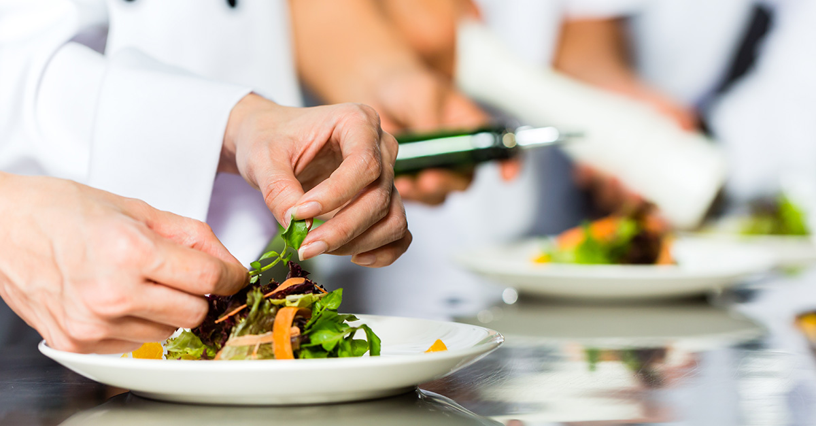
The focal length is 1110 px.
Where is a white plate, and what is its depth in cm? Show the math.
Position in the image: (297, 373)
Edge pixels: (45, 354), (502, 338)
Size in pixels = √((502 - 45)² + (354 - 338)²) = 457 px
Physical size ≈ 27.0 cm
Distance from the camera = focal length × physical size / size in pixels = 1110 × 27.0 / 457 = 65.6 cm
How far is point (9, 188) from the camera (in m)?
0.688
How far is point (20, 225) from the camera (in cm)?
67.2
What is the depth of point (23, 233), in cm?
67.1
